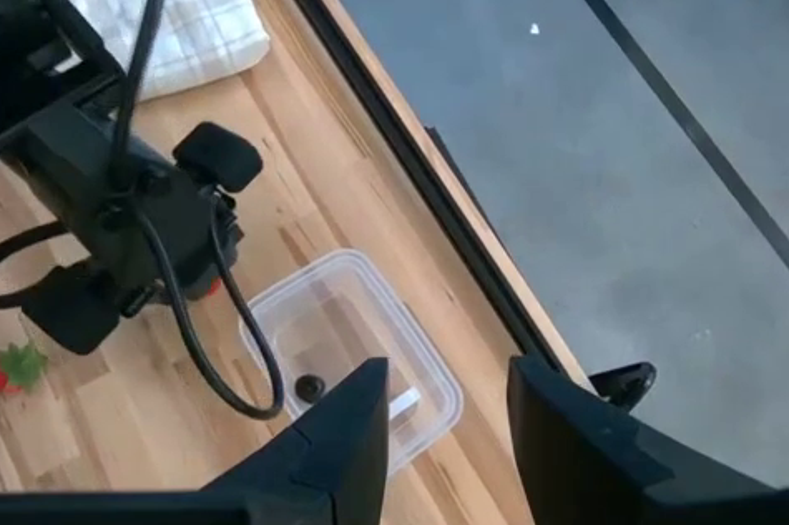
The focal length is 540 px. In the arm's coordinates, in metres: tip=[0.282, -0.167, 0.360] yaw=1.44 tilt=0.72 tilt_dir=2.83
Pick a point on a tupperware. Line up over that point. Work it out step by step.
Tupperware: at (344, 346)
Spot straight below the gripper: (344, 458)
Gap right in the picture ≈ -0.004 m
Gap up in the picture ≈ 0.096 m
Picture right, in the arm's axes = (cos(yaw), sin(yaw)) = (cos(1.44), sin(1.44)) = (0.130, 0.991)
Picture up, in the arm's axes = (-sin(yaw), cos(yaw)) = (-0.991, 0.130)
Move = gap right * picture right + gap up * picture up = -0.004 * (0.130, 0.991) + 0.096 * (-0.991, 0.130) = (-0.096, 0.009) m
Goal = tip + move = (0.282, -0.167) + (-0.096, 0.009) = (0.186, -0.158) m
Distance to move = sqrt((-0.096)^2 + 0.009^2) = 0.096 m
Lined up to begin with (within 0.02 m)? 0.096 >= 0.02, so no
